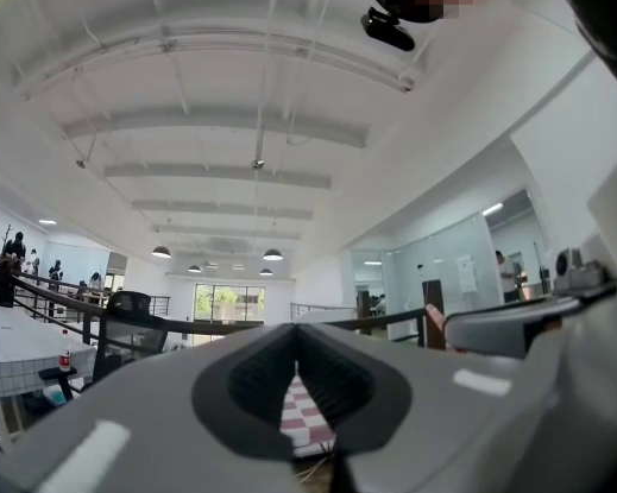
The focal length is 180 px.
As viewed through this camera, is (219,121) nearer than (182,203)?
Yes

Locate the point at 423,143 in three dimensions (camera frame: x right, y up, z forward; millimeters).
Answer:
(1353, 1160, 1708)

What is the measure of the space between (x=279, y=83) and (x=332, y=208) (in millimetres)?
2747

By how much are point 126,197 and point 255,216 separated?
3.691 meters

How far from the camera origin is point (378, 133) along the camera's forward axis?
2405mm

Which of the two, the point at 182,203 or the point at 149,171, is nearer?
the point at 149,171

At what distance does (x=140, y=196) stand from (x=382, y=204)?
5601mm

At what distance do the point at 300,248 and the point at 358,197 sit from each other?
3.379m

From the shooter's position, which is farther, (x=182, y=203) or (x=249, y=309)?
(x=249, y=309)

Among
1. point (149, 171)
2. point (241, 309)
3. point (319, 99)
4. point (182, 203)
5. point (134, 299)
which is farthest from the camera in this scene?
point (241, 309)

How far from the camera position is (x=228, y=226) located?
5250 mm

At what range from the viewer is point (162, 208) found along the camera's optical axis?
3864 mm

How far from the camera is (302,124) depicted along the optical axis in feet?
7.678

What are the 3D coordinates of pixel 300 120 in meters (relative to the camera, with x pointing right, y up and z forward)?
(-0.092, 1.858, 2.287)

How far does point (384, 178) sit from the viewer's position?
2417 millimetres

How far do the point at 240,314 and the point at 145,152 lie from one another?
5.021 m

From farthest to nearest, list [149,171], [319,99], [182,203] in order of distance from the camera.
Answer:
[182,203] → [149,171] → [319,99]

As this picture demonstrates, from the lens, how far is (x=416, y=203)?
2125mm

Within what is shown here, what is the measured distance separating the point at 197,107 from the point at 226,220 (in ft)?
11.186

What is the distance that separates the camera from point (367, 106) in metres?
2.056

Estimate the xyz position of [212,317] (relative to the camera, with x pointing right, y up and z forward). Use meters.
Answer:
(-3.002, -2.318, 5.037)

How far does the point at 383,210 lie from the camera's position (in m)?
2.497

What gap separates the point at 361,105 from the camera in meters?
2.040
